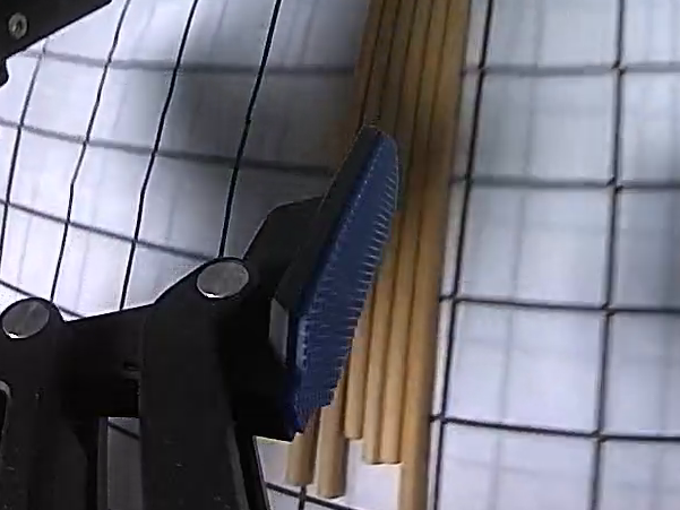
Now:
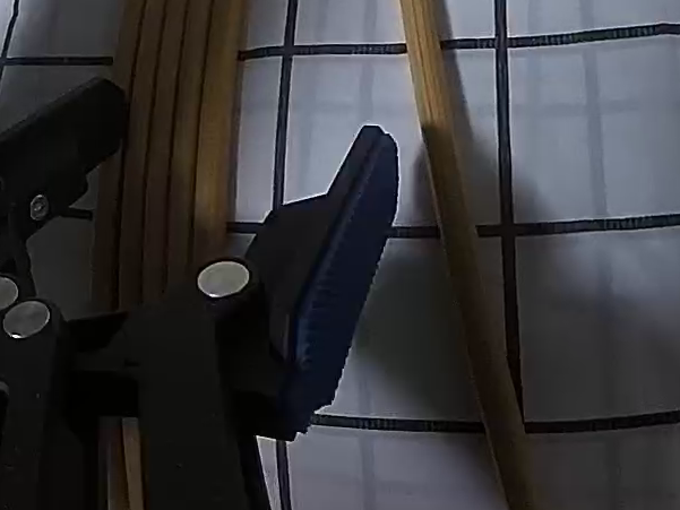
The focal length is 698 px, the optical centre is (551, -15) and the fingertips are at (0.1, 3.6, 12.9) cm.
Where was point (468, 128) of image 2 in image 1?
[588, 243]
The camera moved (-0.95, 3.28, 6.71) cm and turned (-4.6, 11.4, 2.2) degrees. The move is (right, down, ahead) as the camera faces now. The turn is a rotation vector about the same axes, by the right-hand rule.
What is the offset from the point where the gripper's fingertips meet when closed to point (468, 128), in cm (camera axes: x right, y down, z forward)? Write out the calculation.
Match in image 1: (588, 243)
Lens distortion: too large to triangulate
Depth by eye: about 13.6 cm
Right of the camera = (x - centre x) * depth / focal length = (468 - 551) * 13.6 / 698 = -1.6 cm
Down from the camera = (y - centre y) * depth / focal length = (128 - (-15)) * 13.6 / 698 = 2.8 cm
Offset = (right, down, depth) - fingertips = (-1.6, 2.8, 13.6) - (0.1, 3.6, 12.9) = (-1.7, -0.8, 0.7) cm
Would closing now pinch that exact spot? maybe
